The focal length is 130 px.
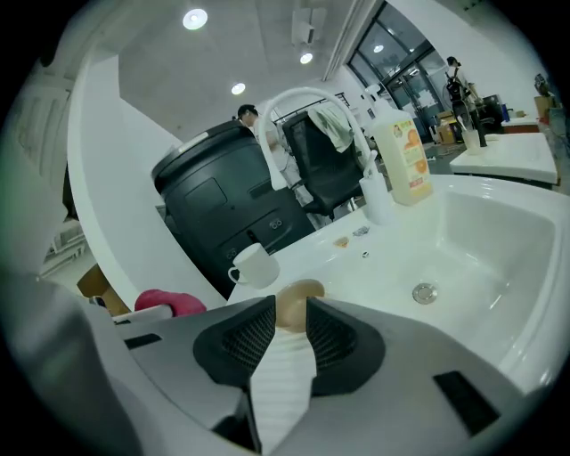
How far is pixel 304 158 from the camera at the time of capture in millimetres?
749

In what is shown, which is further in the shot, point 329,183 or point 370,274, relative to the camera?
point 329,183

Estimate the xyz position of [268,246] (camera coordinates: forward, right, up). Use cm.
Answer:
(59.1, -8.5, -7.4)

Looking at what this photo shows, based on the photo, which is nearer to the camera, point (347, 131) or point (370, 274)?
point (370, 274)

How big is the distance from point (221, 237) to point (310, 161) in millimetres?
659

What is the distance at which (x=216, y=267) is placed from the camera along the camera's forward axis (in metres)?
0.55

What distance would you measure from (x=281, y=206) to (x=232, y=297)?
0.42m

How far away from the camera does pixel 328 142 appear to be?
0.73m

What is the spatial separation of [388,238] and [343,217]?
148 mm

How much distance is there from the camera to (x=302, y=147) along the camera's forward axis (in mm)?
710

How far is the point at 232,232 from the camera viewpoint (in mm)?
540

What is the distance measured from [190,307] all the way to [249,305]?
0.456 feet

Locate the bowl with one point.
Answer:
(298, 295)

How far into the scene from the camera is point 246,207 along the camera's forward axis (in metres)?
0.55

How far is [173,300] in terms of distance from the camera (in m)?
0.14

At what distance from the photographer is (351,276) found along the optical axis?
0.774 feet

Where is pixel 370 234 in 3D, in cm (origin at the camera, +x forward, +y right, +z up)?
(29.1, 19.8, -1.2)

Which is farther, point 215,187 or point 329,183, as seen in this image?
point 329,183
